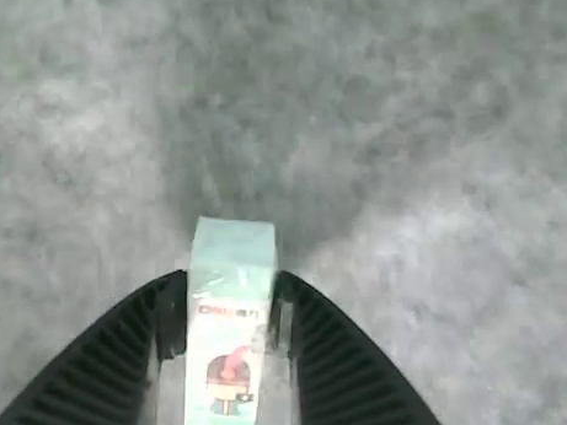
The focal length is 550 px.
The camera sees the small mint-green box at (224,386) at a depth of 13 cm.
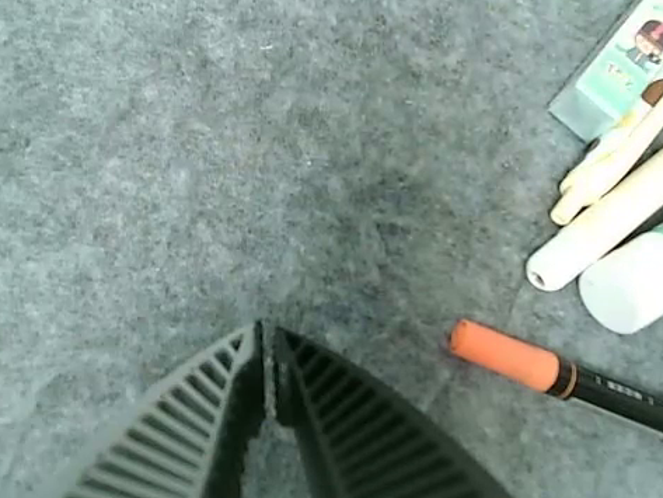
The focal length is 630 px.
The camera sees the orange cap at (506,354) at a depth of 16 cm.
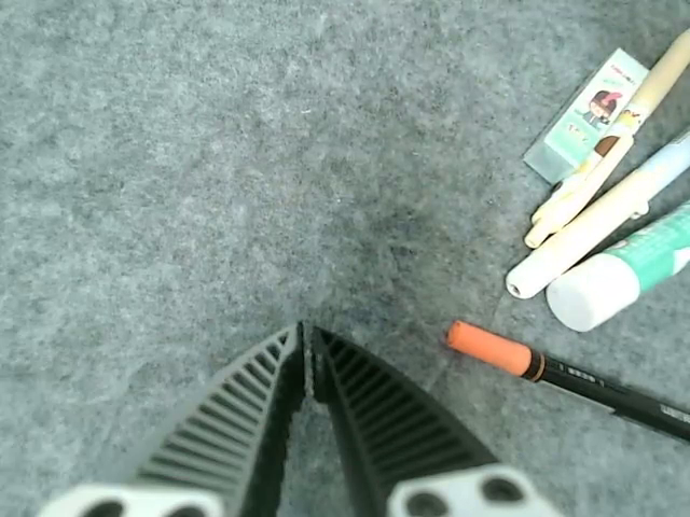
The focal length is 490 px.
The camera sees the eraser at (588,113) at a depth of 18 cm.
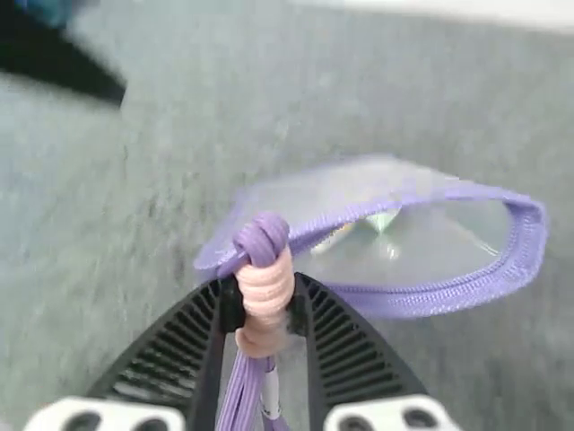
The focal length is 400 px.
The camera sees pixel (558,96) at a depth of 38 cm.
